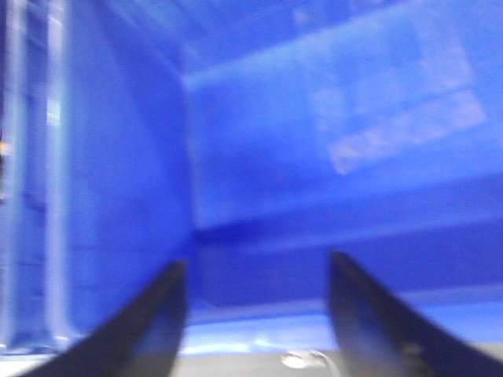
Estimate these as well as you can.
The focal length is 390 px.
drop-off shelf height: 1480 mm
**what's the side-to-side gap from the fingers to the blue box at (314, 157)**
right 2.3in

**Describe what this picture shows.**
A blurry close-up looks into a blue plastic container that seems empty, with two dark gripper fingers at the bottom edge.

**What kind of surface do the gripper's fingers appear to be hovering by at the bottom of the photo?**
They are by the edge of a smooth, shiny container, with a pale grey surface just visible beyond it.

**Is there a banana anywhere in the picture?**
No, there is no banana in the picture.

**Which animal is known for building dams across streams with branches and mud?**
The beaver is known for building dams across streams.

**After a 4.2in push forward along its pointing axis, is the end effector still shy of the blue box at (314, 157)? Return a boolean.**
true

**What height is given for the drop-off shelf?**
1480 mm

